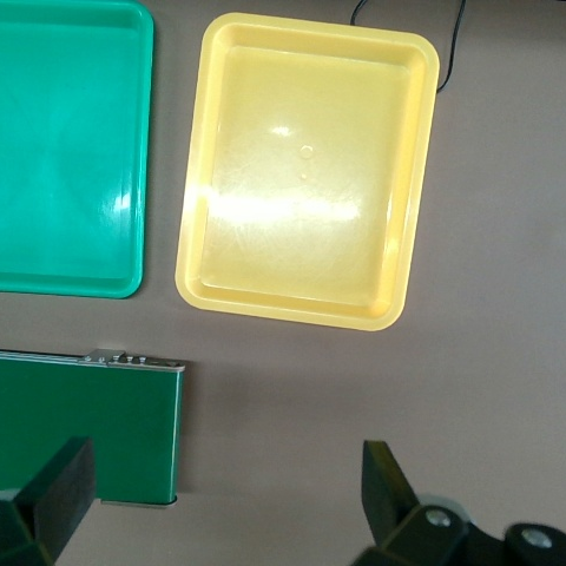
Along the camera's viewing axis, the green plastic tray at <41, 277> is 54.7 cm out.
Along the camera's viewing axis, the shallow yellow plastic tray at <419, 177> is 51.0 cm out.
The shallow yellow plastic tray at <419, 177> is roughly 26.3 cm across.
